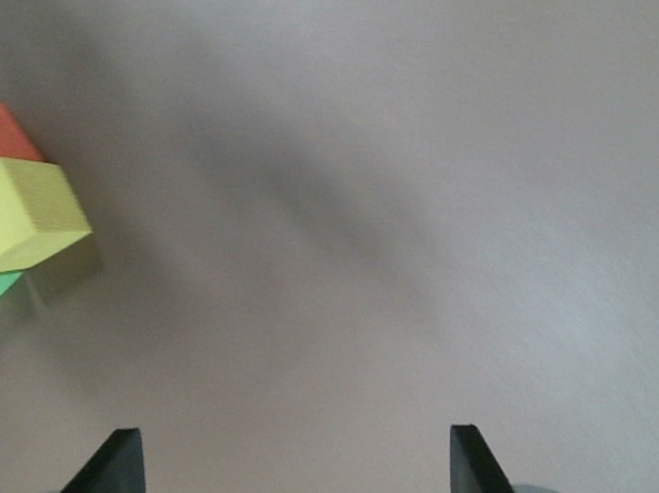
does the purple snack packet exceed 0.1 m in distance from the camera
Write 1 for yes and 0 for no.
Not found
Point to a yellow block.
(11, 213)
